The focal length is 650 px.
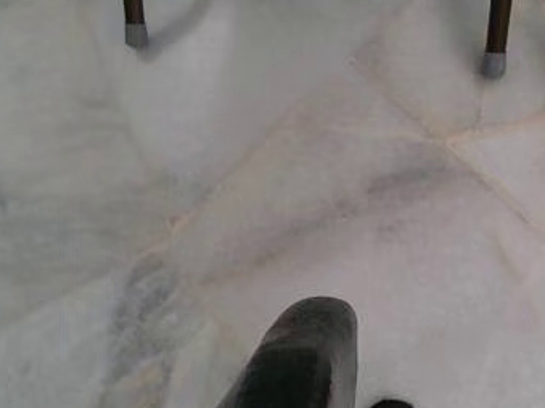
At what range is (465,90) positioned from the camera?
2.290ft

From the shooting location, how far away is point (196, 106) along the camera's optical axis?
2.529 ft

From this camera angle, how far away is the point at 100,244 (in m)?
0.754

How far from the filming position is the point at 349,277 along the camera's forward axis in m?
0.672

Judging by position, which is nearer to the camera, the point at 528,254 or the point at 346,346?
the point at 346,346

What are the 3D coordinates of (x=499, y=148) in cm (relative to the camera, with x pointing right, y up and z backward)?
(23.8, 5.9, -67.3)

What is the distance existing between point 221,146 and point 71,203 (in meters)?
0.183

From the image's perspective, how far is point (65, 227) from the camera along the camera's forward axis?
77.2 cm

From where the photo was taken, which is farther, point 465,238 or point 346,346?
point 465,238

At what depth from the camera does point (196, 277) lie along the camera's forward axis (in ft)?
2.341

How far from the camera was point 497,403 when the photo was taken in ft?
1.971

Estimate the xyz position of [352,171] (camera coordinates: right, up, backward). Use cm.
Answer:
(8.6, 3.5, -70.2)

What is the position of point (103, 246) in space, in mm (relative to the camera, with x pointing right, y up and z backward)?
(-185, -49, -752)

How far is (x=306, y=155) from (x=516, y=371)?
12.53 inches

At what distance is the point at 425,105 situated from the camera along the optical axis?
70.4 cm

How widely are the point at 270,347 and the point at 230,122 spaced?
2.260ft

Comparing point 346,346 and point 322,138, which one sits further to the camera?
point 322,138

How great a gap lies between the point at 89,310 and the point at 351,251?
29.4cm

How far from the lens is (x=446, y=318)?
0.636m

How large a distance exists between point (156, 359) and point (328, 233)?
0.226 metres

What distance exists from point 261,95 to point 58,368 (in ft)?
1.221
